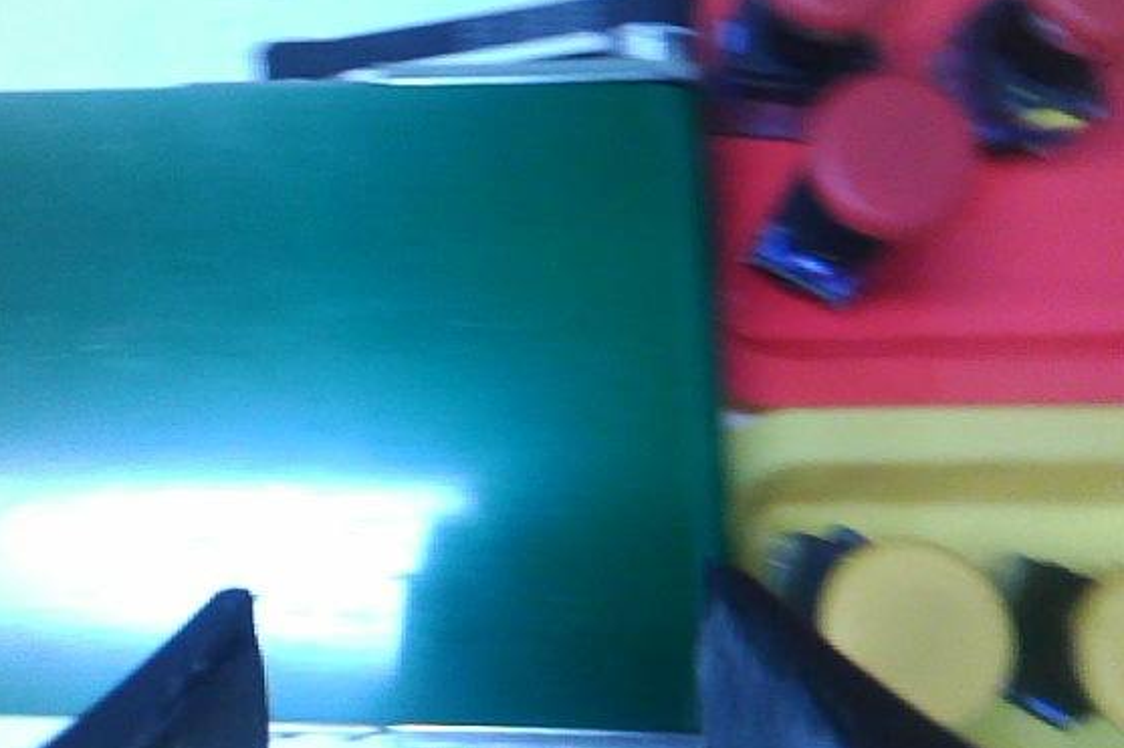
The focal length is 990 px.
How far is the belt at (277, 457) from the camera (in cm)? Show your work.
Physical span ~ 14.8 cm
Endpoints: (277, 83), (277, 718)
Span in the image = 718 - 83 = 635 px
Distance from the camera = focal length * physical span / span in the image = 990 * 14.8 / 635 = 23.1 cm
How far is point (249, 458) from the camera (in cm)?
22.9
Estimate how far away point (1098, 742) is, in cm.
28.0
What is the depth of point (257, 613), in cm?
10.6
